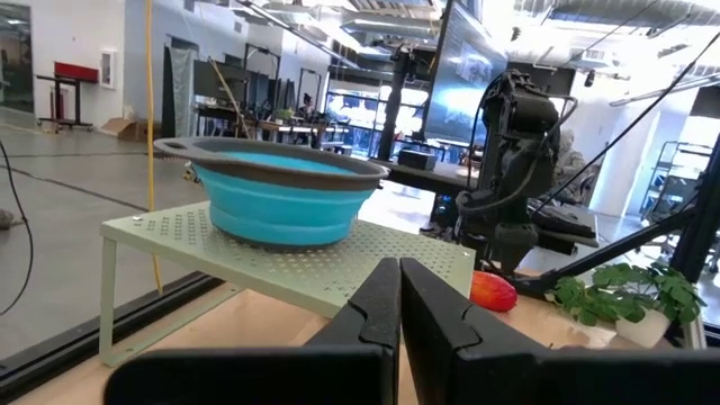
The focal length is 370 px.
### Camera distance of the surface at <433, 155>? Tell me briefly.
Roughly 4.5 ft.

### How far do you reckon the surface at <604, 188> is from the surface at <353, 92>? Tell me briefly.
Around 11.4 ft, point to point.

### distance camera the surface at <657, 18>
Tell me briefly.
Roughly 11.5 ft.

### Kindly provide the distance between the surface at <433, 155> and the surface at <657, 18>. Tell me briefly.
roughly 12.3 ft

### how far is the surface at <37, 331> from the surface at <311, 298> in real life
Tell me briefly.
About 6.5 ft apart.

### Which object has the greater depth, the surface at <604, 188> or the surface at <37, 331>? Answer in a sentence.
That would be the surface at <604, 188>.

